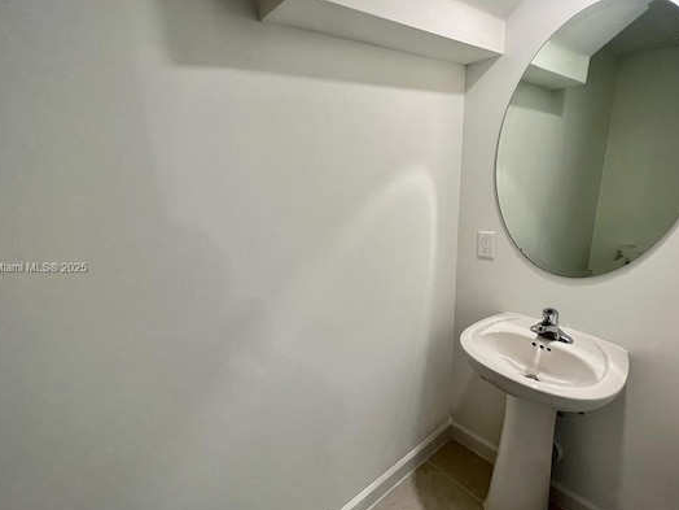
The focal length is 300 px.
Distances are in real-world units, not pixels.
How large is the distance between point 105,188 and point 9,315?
30 centimetres

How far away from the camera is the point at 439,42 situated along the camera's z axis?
1.04 metres

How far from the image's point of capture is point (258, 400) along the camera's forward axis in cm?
90

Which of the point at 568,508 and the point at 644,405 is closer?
the point at 644,405

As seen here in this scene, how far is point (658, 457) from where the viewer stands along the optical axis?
3.37 feet

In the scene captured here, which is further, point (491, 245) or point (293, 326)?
point (491, 245)

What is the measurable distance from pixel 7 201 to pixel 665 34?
171 centimetres

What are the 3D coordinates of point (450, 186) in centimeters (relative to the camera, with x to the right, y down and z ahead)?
(49, -30, 137)

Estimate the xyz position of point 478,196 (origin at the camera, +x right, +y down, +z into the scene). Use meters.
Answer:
(0.61, -0.25, 1.35)

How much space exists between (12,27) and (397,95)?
98 centimetres

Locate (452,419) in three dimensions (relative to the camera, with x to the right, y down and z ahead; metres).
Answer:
(0.63, 0.93, 1.65)

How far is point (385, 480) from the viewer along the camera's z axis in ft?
4.39

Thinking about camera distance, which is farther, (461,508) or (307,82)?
(461,508)

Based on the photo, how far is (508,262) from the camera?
51.1 inches

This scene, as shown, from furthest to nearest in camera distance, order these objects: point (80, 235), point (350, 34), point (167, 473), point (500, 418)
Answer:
point (500, 418), point (350, 34), point (167, 473), point (80, 235)

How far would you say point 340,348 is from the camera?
109cm

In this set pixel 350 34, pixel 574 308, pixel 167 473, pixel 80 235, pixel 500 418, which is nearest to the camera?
pixel 80 235

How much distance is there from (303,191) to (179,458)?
2.71 ft

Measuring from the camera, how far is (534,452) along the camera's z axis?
111 centimetres

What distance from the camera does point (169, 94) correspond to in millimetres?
685

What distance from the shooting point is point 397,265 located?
1234mm

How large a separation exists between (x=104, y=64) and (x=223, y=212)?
0.36 m

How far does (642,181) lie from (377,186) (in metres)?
0.84
